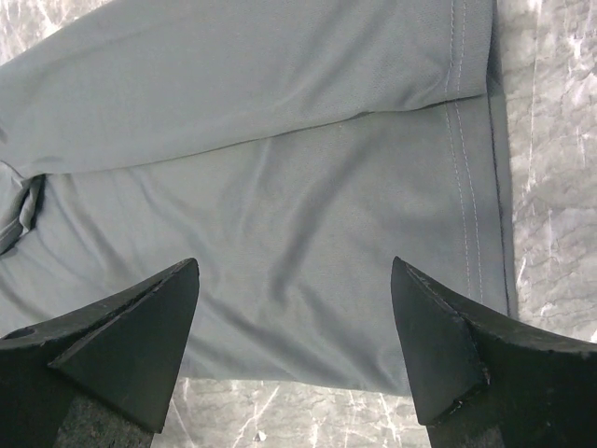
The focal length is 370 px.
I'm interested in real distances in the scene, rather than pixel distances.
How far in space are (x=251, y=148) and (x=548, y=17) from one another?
0.18 meters

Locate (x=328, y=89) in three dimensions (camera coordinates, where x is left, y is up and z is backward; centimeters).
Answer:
(-1.4, 8.1, -22.4)

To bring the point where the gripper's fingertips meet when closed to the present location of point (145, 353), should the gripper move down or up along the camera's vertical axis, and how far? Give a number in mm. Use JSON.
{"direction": "down", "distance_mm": 18}

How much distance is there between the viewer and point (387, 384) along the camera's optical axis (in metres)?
0.24

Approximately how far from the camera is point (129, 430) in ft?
0.30

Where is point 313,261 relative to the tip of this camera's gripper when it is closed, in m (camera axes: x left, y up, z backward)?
(-0.011, -0.008, -0.102)

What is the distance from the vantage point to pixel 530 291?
199 millimetres

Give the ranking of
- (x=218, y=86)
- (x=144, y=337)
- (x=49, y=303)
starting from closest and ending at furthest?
(x=144, y=337) → (x=218, y=86) → (x=49, y=303)

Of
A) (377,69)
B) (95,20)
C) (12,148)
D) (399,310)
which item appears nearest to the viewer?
(399,310)

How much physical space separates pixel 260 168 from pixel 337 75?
0.08 meters

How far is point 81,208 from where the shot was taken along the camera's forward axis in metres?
0.34

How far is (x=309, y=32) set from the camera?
222 mm

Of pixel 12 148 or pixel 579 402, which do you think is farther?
pixel 12 148

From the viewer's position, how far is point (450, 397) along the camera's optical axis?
86 millimetres

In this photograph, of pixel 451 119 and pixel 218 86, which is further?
pixel 218 86

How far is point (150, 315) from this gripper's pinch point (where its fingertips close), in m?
0.06

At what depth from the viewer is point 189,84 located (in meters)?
0.27

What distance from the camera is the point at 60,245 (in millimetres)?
367

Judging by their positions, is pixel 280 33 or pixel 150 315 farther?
pixel 280 33

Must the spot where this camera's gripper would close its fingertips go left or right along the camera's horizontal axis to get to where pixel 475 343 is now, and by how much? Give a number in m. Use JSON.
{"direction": "right", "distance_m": 0.039}

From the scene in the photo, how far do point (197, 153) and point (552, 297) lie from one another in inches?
9.68

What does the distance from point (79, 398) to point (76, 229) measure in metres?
0.33

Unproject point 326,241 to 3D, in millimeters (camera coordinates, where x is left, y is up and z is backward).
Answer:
(-14, -13, -244)

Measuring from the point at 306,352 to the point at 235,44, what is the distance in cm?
22.0

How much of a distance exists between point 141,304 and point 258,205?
0.17 meters

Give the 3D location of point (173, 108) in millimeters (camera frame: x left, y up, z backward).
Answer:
(100, 86, -275)

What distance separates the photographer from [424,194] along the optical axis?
212mm
